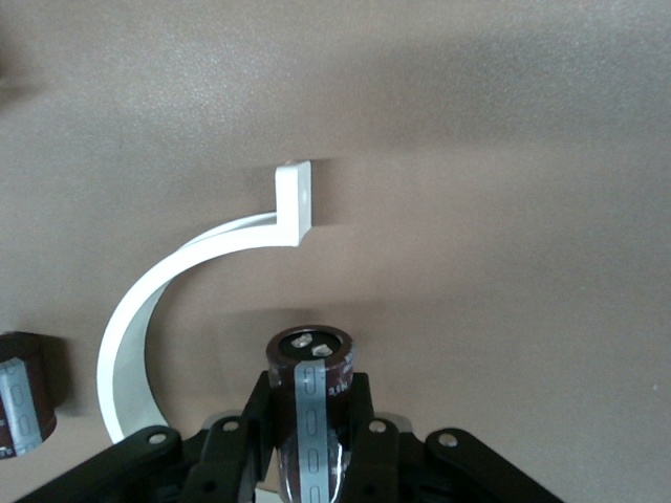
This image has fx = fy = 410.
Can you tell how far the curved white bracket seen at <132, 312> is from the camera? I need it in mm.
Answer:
In this image, the depth of the curved white bracket seen at <132, 312> is roughly 150 millimeters.
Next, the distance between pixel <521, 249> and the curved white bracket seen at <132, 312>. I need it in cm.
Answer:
Between pixel <521, 249> and the curved white bracket seen at <132, 312>, the distance is 14.9 centimeters.
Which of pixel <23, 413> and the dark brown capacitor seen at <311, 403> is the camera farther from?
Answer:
Out of pixel <23, 413> and the dark brown capacitor seen at <311, 403>, the one further from the camera is pixel <23, 413>.
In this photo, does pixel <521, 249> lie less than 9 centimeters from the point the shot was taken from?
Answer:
No.
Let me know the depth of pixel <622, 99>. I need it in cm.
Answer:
The distance from the camera to pixel <622, 99> is 13.5 centimeters.
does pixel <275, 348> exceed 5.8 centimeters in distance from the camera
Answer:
Yes.
